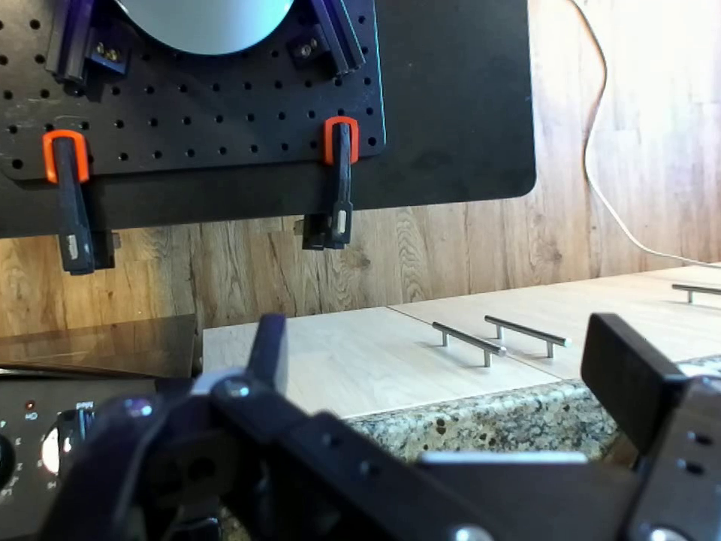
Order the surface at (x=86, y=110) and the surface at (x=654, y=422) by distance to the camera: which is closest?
The closer one is the surface at (x=654, y=422).
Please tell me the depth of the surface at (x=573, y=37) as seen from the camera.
The depth is 1.53m.
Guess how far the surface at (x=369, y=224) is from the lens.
Looks like 1.39m.
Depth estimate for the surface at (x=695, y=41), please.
Approximately 1.66m.
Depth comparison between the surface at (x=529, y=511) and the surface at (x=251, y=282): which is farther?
That would be the surface at (x=251, y=282).
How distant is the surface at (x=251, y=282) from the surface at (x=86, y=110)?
I get 0.85m.
